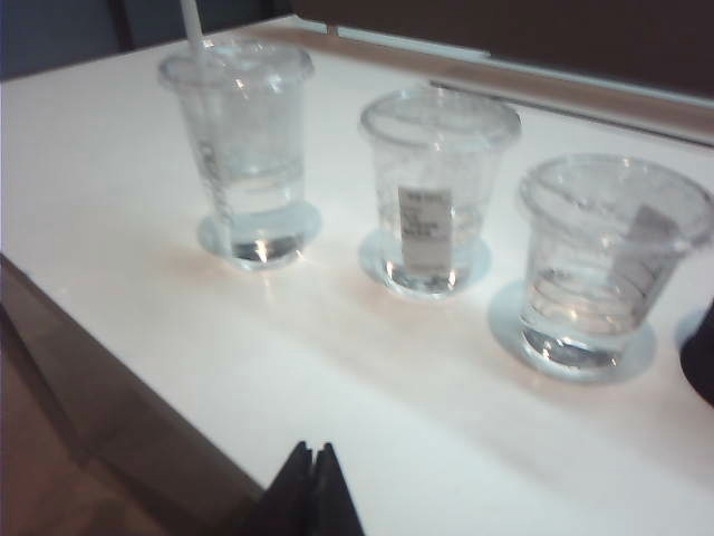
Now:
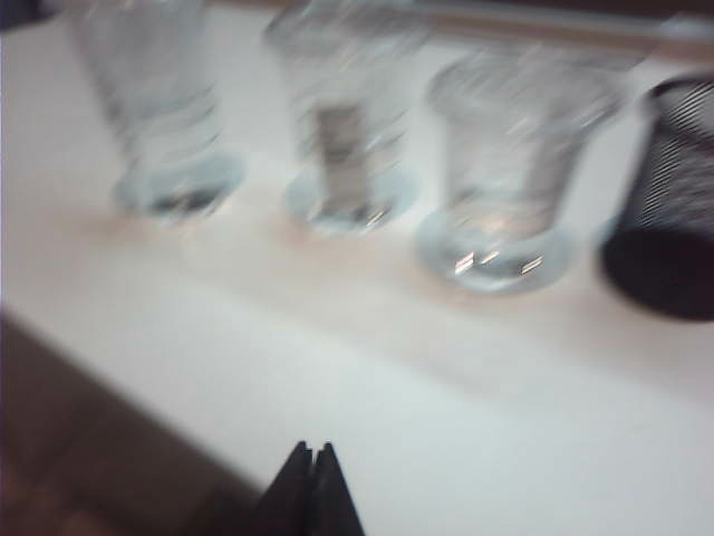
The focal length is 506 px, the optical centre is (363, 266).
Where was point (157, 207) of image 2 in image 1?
[239, 254]
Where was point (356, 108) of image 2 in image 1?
[442, 191]
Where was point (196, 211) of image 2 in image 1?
[275, 259]
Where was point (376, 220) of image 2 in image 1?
[451, 287]
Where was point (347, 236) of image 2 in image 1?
[421, 302]
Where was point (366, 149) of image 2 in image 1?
[448, 226]
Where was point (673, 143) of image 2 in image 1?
out of view
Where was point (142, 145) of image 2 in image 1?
[233, 203]
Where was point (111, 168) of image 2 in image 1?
[198, 209]
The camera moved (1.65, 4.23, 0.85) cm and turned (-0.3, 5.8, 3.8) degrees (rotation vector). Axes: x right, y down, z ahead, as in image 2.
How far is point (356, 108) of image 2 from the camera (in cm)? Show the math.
In image 1: (442, 191)
Lens distortion: small
Without the rotation = (442, 191) rotated by (0.3, -5.8, -3.8) degrees = (385, 186)
Parallax in y = 186 - 108 = 78 px
Pixels from centre = 186 - 266 = -80 px
Depth = (focal length · move down - pixels from centre · move ahead) / parallax = (506 · 4.23 - (-80) · 0.85) / 78 = (2140.38 - (-68)) / 78 = 2208.38 / 78 = 28.3 cm
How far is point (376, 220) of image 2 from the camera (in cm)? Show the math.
In image 1: (451, 287)
Lens distortion: small
Without the rotation = (451, 287) rotated by (0.3, -5.8, -3.8) degrees = (400, 280)
Parallax in y = 280 - 220 = 60 px
Pixels from centre = 280 - 266 = 14 px
Depth = (focal length · move down - pixels from centre · move ahead) / parallax = (506 · 4.23 - 14 · 0.85) / 60 = (2140.38 - 11.9) / 60 = 2128.48 / 60 = 35.5 cm
